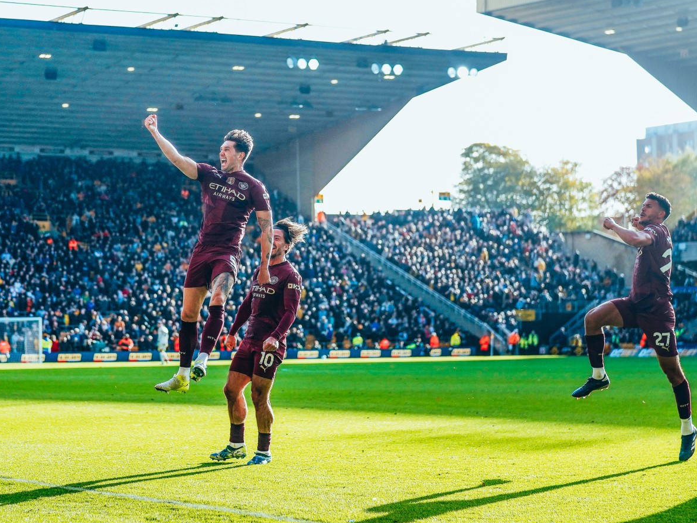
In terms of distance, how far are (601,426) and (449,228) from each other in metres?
47.8

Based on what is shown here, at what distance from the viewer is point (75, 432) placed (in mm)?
13593

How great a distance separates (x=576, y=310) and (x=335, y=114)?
16341mm

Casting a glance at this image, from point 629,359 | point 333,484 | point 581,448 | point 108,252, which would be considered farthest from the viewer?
point 108,252

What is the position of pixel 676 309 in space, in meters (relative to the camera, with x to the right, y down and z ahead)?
(15.04, 2.19, 50.52)

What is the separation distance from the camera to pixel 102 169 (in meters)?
58.3

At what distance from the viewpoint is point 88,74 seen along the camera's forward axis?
46913 millimetres

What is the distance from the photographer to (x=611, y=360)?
137 ft

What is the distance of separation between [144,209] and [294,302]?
46.9 meters

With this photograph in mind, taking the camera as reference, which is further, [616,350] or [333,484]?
[616,350]

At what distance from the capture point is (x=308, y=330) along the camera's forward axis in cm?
4922

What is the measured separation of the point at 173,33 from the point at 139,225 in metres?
14.8

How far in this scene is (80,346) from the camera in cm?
4425

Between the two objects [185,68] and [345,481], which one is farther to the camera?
[185,68]

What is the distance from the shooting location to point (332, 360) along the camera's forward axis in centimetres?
4511

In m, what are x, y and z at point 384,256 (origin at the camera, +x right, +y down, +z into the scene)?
(1.87, -0.25, 57.91)

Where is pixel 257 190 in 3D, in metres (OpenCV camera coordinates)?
(-0.88, -0.69, 10.86)

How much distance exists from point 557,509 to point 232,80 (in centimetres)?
4324

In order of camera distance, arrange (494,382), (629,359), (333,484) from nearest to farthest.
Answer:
1. (333,484)
2. (494,382)
3. (629,359)

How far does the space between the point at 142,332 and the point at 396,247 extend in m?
17.2

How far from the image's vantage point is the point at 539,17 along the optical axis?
44598 mm

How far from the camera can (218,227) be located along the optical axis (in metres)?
10.9

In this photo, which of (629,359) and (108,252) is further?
(108,252)
